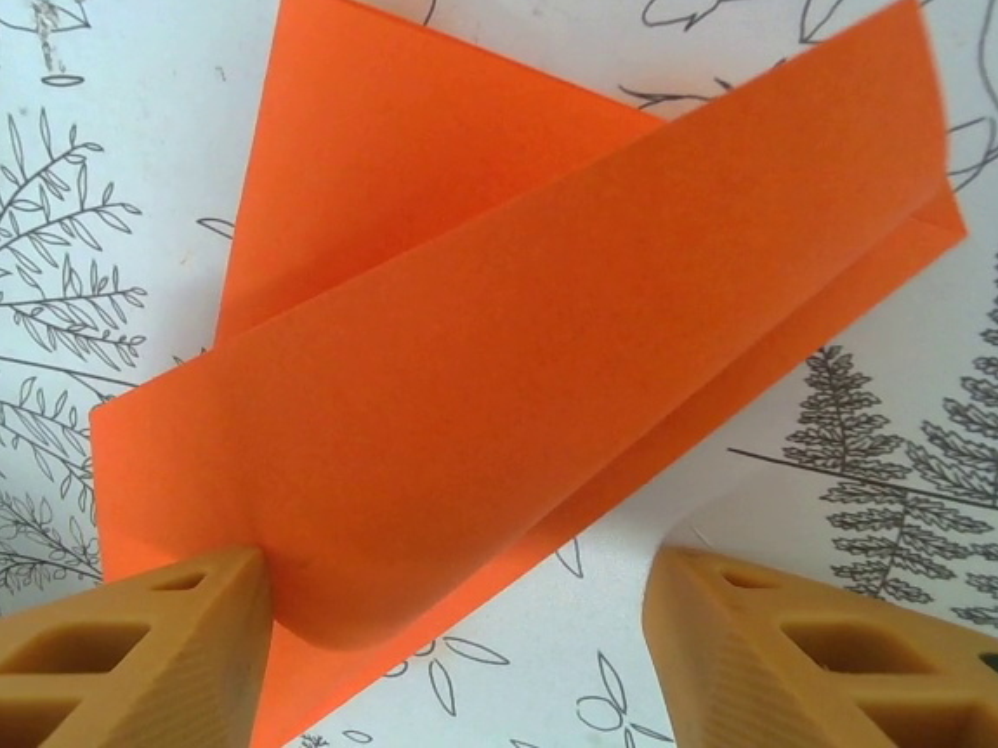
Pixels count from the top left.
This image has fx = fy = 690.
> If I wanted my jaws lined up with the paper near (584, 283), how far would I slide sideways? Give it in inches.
Right: 0.5 in.
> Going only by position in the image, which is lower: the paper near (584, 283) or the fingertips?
The fingertips.
